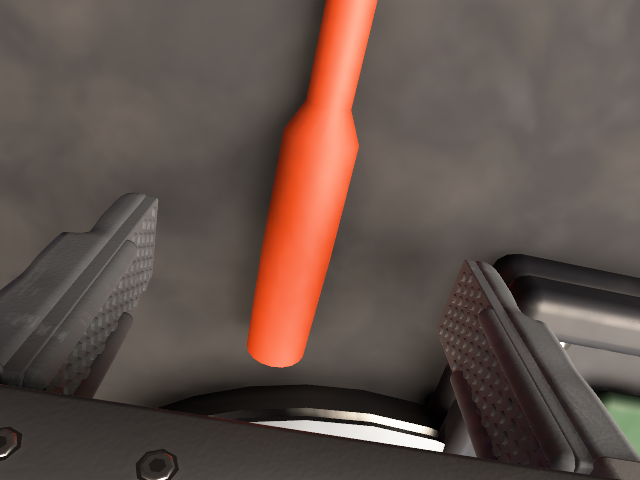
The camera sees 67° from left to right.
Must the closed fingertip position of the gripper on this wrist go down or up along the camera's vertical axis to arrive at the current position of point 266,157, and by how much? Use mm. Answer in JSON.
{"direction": "up", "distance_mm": 36}

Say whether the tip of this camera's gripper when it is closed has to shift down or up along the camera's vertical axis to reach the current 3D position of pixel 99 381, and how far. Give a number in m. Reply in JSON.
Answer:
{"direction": "down", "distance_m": 0.023}

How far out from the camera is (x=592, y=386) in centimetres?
19.1

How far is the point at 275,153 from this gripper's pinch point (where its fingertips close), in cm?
4.0

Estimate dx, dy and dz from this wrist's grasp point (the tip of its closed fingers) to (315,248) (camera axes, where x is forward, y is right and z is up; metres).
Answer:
(0.001, 0.003, 0.006)

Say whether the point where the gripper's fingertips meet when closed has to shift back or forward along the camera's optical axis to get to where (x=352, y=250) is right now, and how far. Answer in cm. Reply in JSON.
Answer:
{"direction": "forward", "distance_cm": 2.5}

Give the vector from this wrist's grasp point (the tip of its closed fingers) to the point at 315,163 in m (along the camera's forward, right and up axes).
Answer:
(-0.012, 0.003, 0.031)

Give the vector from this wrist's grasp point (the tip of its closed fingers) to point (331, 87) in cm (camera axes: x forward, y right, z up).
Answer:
(-1.6, 0.7, 5.2)

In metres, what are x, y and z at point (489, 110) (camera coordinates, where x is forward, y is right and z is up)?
(0.155, 0.055, 0.042)

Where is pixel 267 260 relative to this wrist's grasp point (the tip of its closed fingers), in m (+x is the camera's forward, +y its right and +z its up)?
(0.007, -0.013, 0.002)

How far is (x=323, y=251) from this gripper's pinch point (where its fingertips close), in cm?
0.8

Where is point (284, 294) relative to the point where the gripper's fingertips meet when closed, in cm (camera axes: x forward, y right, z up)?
(0.8, -0.8, -1.0)

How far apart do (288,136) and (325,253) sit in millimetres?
40

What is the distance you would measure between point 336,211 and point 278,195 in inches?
0.75

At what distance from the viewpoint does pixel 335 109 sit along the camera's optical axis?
0.140 meters

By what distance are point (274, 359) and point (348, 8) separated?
0.382ft

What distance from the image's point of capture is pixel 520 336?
118 millimetres

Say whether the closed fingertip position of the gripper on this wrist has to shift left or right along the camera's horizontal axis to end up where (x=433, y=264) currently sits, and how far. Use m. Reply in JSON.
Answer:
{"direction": "right", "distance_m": 0.047}

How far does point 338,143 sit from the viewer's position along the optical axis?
0.141 m

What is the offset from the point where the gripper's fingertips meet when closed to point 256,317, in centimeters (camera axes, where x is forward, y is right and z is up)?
(1.8, -1.9, -1.9)
